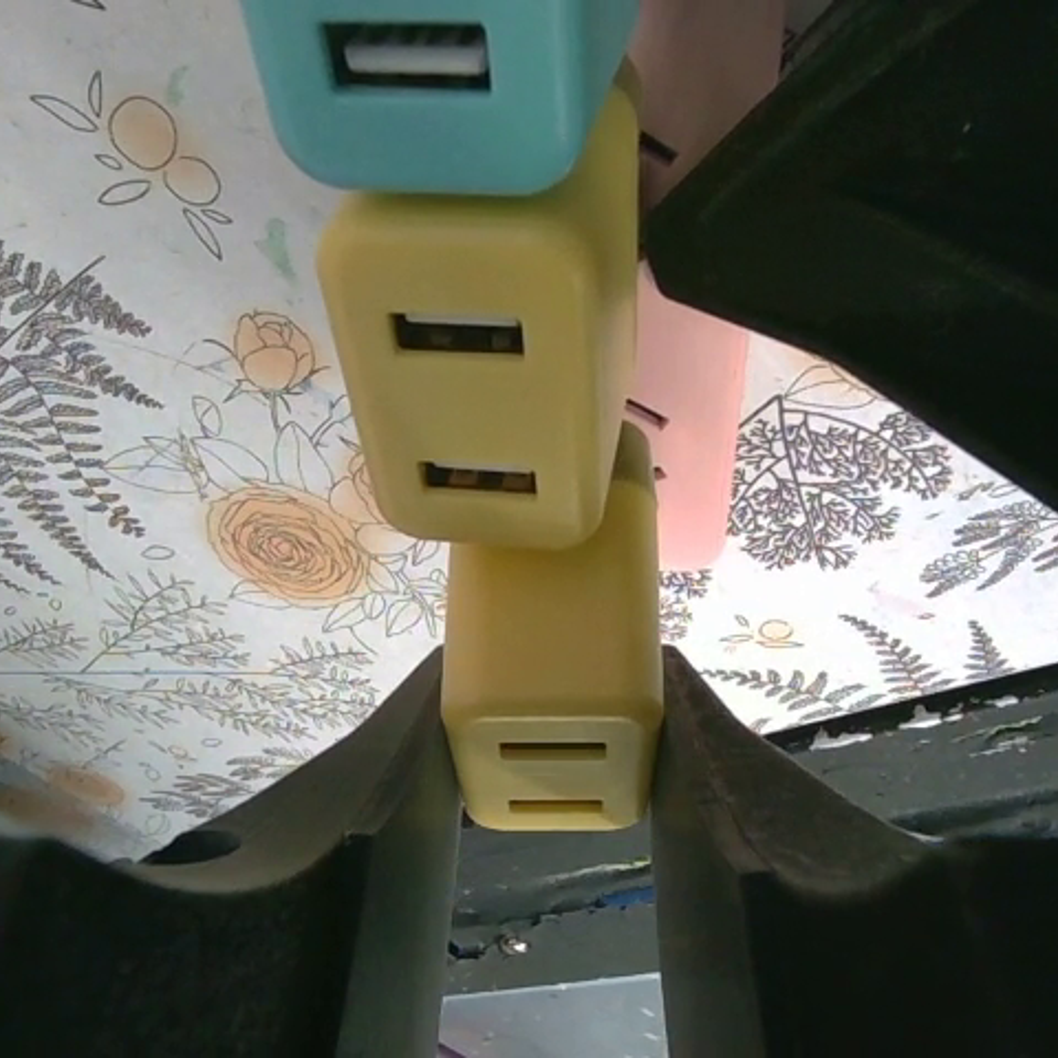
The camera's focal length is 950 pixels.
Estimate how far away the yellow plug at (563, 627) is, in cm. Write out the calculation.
Actual span ≈ 2.4 cm
Edges: (448, 627), (657, 627)
Span in the image = 657 − 448 = 209 px
Distance = focal length × actual span ÷ span in the image = 950 × 2.4 ÷ 209 = 10.9 cm
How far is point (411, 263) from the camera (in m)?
0.081
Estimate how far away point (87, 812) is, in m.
0.352
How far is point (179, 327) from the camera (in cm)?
18.3
